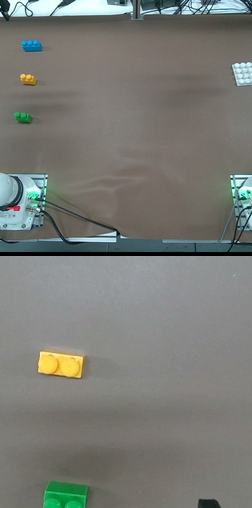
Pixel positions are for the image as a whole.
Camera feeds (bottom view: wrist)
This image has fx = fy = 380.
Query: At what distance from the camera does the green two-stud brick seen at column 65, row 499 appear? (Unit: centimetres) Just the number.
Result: 56.9
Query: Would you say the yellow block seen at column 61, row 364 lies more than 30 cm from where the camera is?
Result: yes
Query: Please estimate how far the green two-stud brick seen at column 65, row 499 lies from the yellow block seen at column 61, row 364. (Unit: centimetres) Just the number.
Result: 20.4
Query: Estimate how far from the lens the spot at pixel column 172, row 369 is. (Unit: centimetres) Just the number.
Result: 58.2
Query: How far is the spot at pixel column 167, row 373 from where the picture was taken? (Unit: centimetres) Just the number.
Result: 58.3
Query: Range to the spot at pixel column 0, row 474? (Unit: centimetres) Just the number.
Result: 60.0
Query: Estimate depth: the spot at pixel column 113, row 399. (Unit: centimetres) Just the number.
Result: 58.7
